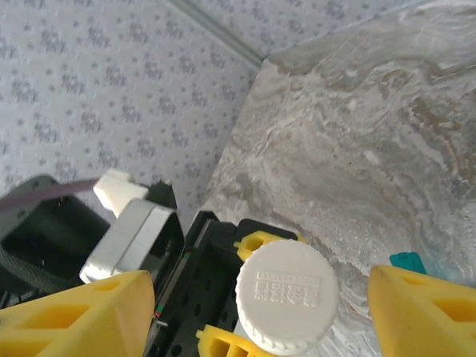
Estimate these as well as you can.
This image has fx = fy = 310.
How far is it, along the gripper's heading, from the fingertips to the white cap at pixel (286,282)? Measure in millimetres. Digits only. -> 23
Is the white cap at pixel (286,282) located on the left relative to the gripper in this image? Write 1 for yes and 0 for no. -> 0
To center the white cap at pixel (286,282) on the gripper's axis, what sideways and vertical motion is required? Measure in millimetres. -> 11 right / 24 down
